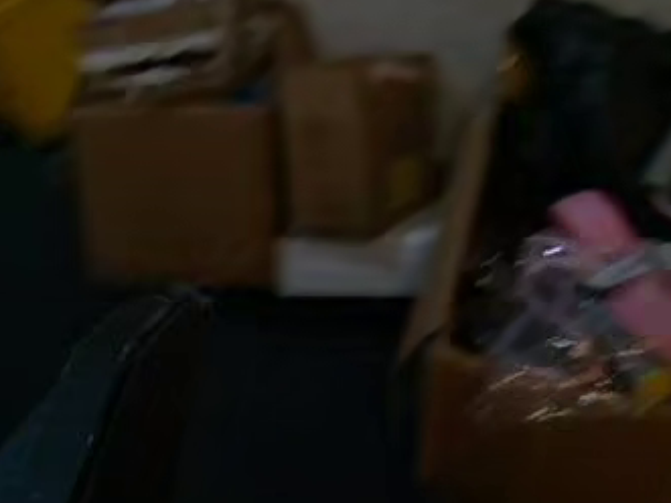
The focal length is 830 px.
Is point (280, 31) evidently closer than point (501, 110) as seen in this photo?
No

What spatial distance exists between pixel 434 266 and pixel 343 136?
0.286 metres

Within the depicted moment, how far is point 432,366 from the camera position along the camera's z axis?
0.690 metres

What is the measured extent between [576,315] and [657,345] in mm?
65

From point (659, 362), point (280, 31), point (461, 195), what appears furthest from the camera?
point (280, 31)

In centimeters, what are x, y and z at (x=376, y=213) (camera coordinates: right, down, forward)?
(5.1, -4.7, 103.5)

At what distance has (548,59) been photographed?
840 mm

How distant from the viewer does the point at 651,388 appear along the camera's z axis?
62.7cm

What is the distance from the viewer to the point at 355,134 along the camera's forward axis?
99.6cm

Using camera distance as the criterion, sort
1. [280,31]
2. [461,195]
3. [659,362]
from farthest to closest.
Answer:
[280,31], [461,195], [659,362]

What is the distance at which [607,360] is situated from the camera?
2.109 ft

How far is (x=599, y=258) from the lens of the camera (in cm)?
69.0

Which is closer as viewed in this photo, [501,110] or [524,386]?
[524,386]

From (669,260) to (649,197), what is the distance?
0.073m

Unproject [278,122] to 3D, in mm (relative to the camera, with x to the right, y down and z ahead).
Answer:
(-70, -160, 1037)

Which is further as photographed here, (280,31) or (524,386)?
(280,31)

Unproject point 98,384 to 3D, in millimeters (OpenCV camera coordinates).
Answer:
(-22, 13, 82)

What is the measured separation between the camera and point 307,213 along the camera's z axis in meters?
1.061

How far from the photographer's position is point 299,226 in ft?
3.524

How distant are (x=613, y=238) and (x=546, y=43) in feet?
0.789

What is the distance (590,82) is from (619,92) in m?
0.030

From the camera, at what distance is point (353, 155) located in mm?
1006

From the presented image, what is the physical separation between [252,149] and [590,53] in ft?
1.396
